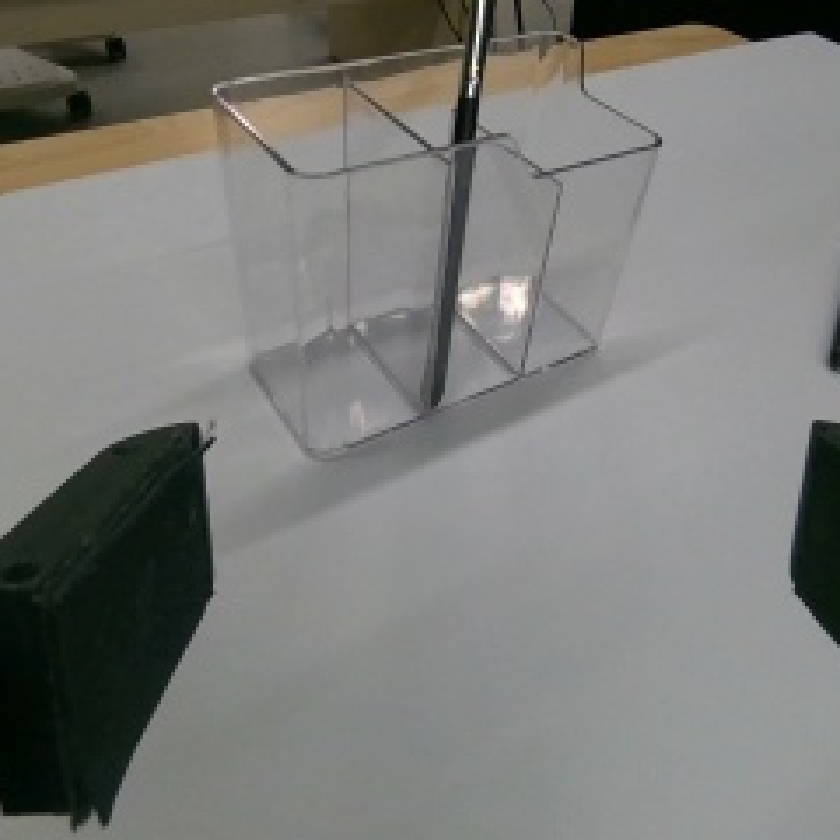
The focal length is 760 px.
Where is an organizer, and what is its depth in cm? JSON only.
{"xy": [376, 225], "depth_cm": 19.7}
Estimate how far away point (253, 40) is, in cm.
211.2
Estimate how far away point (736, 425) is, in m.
0.275
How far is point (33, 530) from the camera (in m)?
0.072
